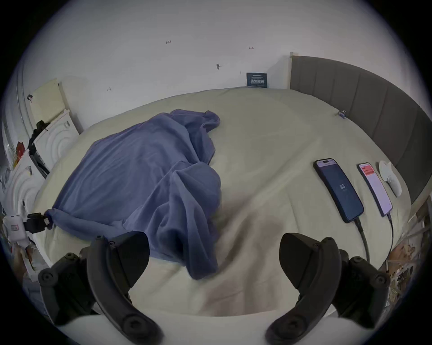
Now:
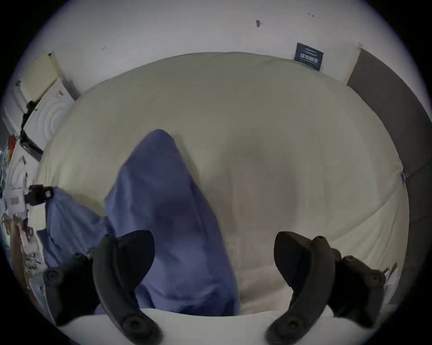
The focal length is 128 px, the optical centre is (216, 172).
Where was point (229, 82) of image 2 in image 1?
[204, 104]
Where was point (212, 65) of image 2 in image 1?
[193, 99]
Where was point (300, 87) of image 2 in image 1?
[244, 98]
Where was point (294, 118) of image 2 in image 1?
[238, 108]
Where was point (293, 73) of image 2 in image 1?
[242, 93]
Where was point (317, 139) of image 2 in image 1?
[250, 111]
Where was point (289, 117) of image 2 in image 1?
[235, 109]
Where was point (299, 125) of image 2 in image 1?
[240, 110]
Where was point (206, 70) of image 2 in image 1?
[190, 102]
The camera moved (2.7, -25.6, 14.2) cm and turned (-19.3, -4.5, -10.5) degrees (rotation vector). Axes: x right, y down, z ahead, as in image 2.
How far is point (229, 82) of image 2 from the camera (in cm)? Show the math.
In image 1: (204, 104)
Lens distortion: too large to triangulate
Estimated depth ~ 26.3 cm
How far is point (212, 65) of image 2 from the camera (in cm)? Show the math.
In image 1: (193, 99)
Lens distortion: too large to triangulate
Estimated depth ~ 33.4 cm
